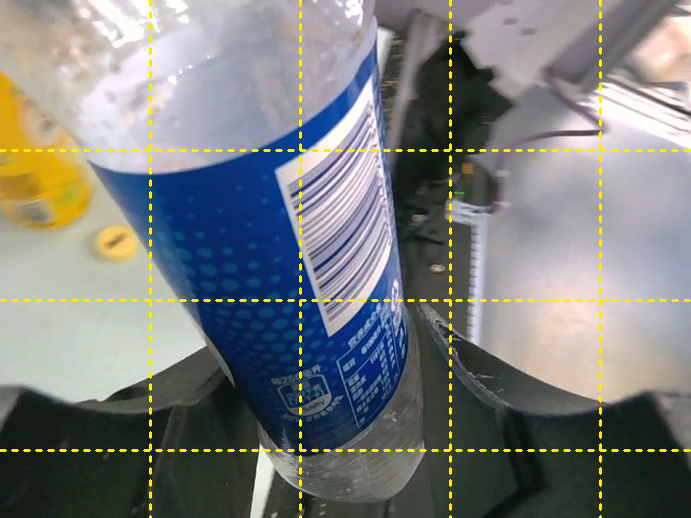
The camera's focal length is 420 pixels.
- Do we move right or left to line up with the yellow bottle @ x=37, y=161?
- left
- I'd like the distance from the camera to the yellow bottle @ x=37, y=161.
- 28.5 cm
